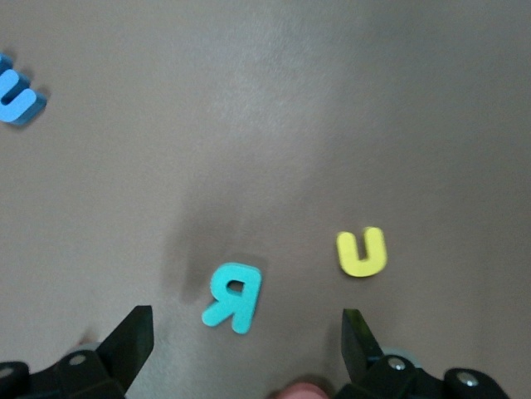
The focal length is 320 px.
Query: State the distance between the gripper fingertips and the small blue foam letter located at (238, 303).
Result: 1.2 cm.
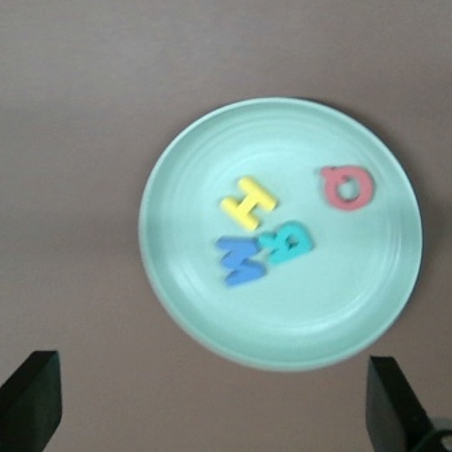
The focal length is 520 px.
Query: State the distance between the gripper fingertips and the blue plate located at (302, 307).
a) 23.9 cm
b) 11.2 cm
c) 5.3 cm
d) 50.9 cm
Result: a
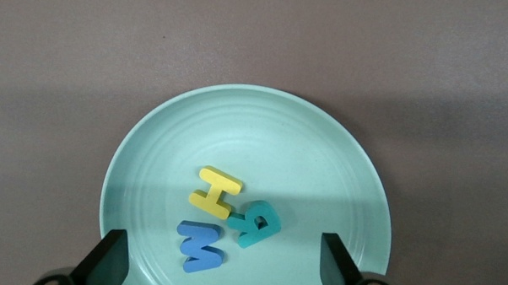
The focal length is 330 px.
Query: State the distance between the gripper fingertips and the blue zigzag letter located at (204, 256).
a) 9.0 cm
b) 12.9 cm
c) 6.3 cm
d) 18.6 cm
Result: a
